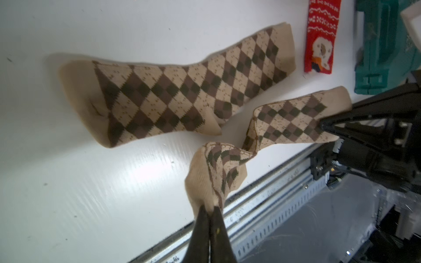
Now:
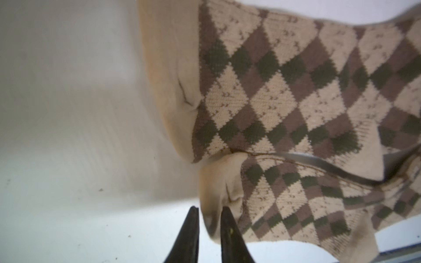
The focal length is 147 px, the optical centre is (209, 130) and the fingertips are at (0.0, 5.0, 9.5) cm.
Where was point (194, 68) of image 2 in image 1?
[100, 97]
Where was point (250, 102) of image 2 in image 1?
[140, 109]
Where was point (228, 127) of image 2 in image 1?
[130, 124]
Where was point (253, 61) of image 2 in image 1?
[134, 88]
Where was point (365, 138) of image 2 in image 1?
[205, 116]
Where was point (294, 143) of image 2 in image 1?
[173, 126]
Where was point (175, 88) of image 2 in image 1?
[89, 108]
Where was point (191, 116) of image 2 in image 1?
[105, 122]
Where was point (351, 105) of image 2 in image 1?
[194, 101]
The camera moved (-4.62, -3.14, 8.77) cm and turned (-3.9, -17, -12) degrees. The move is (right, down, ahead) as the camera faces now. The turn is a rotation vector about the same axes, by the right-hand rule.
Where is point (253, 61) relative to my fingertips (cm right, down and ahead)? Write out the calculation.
Match in image 1: (134, 88)
Lens distortion: small
With the camera's turn undone = (134, 88) rotated by (3.9, 17, 12) degrees = (192, 72)
Parallax in x = 192 - 253 = -61 px
Pixels from centre = 192 - 209 = -17 px
Depth = (focal length * move right - pixels from centre * move ahead) / parallax = (147 * (-4.62) - (-17) * 8.77) / (-61) = (-679.14 - (-149.09)) / (-61) = -530.05 / (-61) = 8.7 cm
Right of the camera: about 2.6 cm
Down from the camera: about -3.8 cm
From the fingertips = (right, down, depth) - fingertips = (2.6, -3.8, 8.7) - (0.0, 5.0, 9.5) = (2.6, -8.8, -0.8) cm
Is that point where the fingertips would close? no
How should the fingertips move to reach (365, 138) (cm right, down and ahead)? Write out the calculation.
Match in image 1: (205, 116)
Lens distortion: small
With the camera's turn undone = (205, 116) rotated by (3.9, 17, 12) degrees = (254, 109)
Parallax in x = 254 - 365 = -111 px
Pixels from centre = 254 - 209 = 45 px
Depth = (focal length * move right - pixels from centre * move ahead) / parallax = (147 * (-4.62) - 45 * 8.77) / (-111) = (-679.14 - 394.65) / (-111) = -1073.79 / (-111) = 9.7 cm
Right of the camera = (x - centre x) * depth / focal length = (365 - 209) * 9.7 / 147 = 10.3 cm
Down from the camera = (y - centre y) * depth / focal length = (138 - 130) * 9.7 / 147 = 0.5 cm
From the fingertips = (right, down, depth) - fingertips = (10.3, 0.5, 9.7) - (0.0, 5.0, 9.5) = (10.3, -4.5, 0.2) cm
Is that point where the fingertips would close? no
